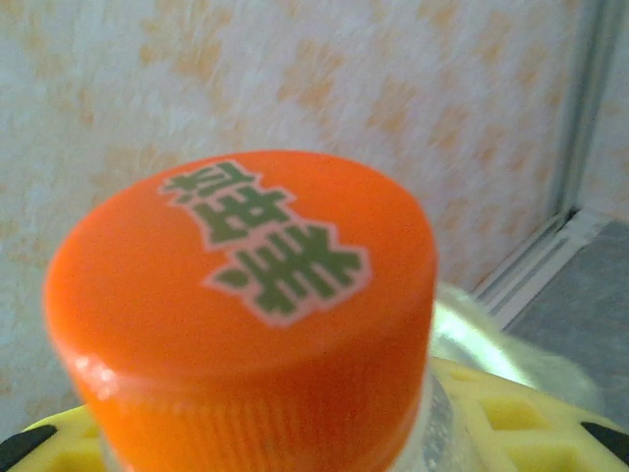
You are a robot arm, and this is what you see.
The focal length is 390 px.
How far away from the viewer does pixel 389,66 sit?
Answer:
Maybe 12.5 inches.
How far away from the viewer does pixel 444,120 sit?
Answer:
Maybe 15.4 inches.
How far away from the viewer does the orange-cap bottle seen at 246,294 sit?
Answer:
Maybe 2.1 inches.
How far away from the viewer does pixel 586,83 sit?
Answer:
Maybe 19.9 inches.
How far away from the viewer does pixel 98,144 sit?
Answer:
Maybe 8.5 inches.
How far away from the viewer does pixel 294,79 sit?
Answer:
Maybe 10.7 inches.
